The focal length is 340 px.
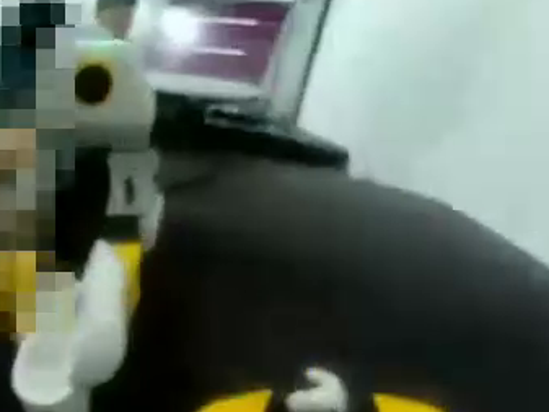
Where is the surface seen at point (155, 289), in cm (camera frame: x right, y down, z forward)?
(-6.6, 4.4, 17.9)

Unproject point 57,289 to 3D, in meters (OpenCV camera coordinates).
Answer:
(-0.074, 0.025, 0.097)

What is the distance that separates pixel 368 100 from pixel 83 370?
53.69 inches

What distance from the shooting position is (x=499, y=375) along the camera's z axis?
149mm

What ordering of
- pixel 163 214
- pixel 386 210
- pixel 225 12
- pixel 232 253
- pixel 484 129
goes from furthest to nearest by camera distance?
1. pixel 225 12
2. pixel 484 129
3. pixel 386 210
4. pixel 163 214
5. pixel 232 253

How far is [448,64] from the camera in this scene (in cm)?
79.4

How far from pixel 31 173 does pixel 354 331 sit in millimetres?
202

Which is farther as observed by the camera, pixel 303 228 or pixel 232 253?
pixel 303 228

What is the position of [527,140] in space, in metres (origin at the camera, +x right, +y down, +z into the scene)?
(0.469, -0.138, 0.520)

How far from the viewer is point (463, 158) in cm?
71.6

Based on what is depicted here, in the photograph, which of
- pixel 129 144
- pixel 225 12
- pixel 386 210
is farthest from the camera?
pixel 225 12

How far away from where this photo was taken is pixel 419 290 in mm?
245

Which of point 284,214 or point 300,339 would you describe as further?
point 284,214

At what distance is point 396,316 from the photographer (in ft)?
0.657

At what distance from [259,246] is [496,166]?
58.3 cm

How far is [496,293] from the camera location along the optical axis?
26.6 cm

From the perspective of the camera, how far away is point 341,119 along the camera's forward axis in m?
1.552

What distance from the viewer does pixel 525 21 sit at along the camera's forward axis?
511 mm

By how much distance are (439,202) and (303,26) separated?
81.92 inches

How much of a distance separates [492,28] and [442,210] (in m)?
0.473

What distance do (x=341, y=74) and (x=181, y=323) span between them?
5.583ft

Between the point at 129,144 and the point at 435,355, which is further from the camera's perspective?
the point at 129,144

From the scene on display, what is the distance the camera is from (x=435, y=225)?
0.478m
